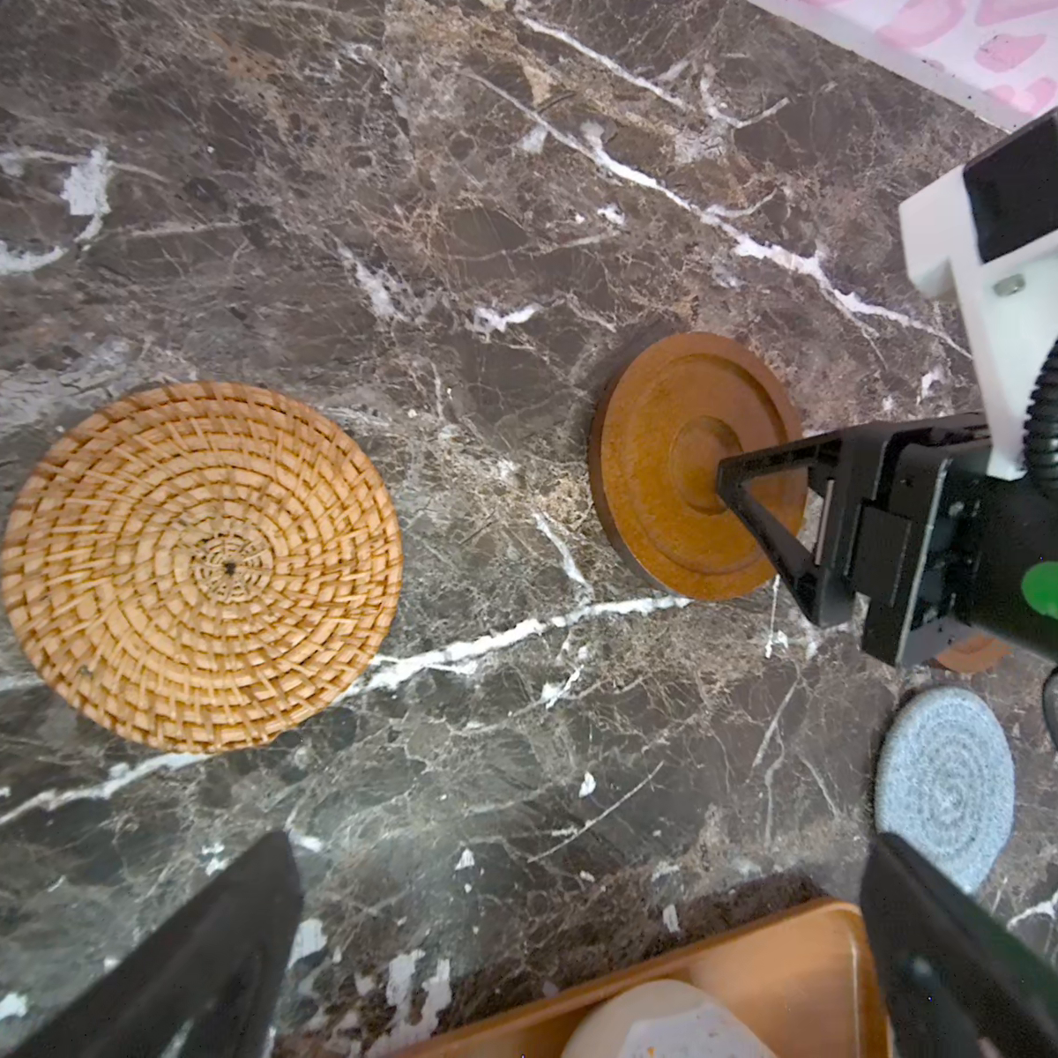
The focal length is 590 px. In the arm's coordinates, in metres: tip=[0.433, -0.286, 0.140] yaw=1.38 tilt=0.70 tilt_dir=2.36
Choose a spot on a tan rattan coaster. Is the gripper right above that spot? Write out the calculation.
Tan rattan coaster: pixel (200, 541)
Going straight down, the gripper lands at: (413, 716)
Error right in the picture ~ -0.066 m
Error up in the picture ~ 0.056 m
Picture right, in the arm's axes = (cos(yaw), sin(yaw)) = (cos(1.38), sin(1.38)) = (0.190, 0.982)
Picture up, in the arm's axes = (-sin(yaw), cos(yaw)) = (-0.982, 0.190)
Move = error right * picture right + error up * picture up = -0.066 * (0.190, 0.982) + 0.056 * (-0.982, 0.190) = (-0.068, -0.054) m
Goal = tip + move = (0.433, -0.286) + (-0.068, -0.054) = (0.365, -0.340) m
Length of the move = sqrt((-0.068)**2 + (-0.054)**2) = 0.087 m
Lined up (within 0.02 m)? 0.087 >= 0.02, so no
